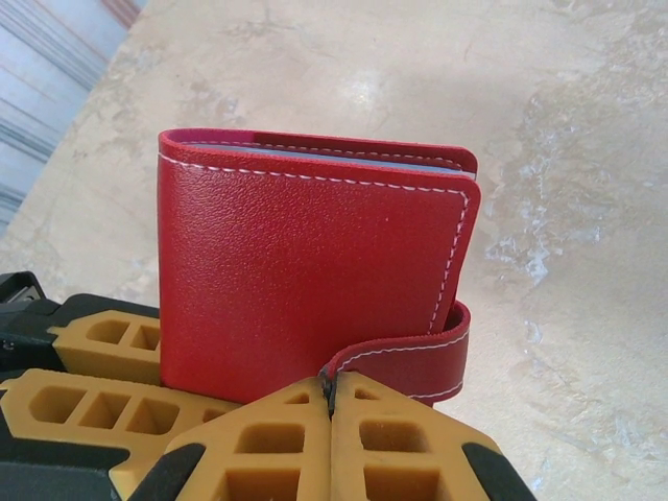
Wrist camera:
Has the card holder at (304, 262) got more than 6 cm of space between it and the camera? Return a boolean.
true
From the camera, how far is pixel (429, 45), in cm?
36.0 cm
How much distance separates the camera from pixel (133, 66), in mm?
496 mm
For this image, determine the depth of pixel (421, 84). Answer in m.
0.351 m
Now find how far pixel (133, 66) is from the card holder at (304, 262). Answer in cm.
51.9 cm
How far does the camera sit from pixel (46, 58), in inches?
20.0 in
